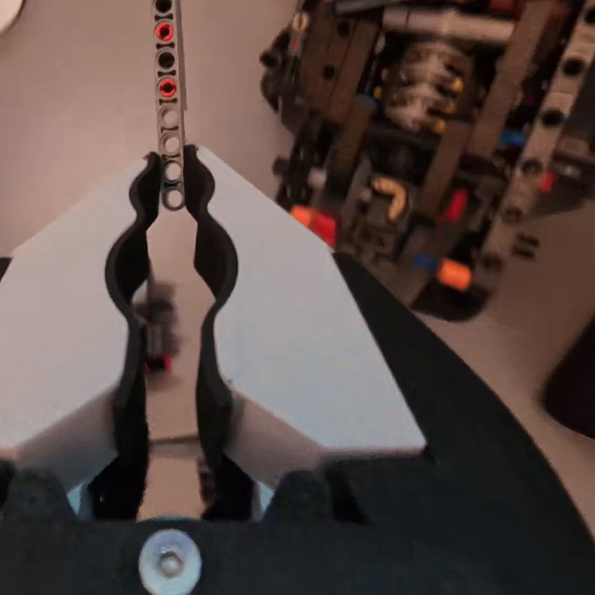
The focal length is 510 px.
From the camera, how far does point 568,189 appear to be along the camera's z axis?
0.642ft

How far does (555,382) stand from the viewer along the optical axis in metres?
0.32

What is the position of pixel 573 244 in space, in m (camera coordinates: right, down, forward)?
(0.129, -0.030, 0.288)

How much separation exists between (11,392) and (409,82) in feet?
0.57

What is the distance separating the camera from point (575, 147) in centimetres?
18.3

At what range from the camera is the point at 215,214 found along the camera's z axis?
0.10 metres

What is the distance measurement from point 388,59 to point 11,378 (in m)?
0.18

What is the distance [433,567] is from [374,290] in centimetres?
4.4

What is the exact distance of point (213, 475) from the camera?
31.0cm

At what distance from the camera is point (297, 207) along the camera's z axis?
0.21 metres

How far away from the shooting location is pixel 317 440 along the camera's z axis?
70mm

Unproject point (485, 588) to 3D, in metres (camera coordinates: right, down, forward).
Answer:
(0.016, 0.026, 0.059)

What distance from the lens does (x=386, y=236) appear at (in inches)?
8.17

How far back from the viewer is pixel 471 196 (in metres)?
0.19

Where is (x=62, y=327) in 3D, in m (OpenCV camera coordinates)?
(-0.036, 0.005, 0.075)
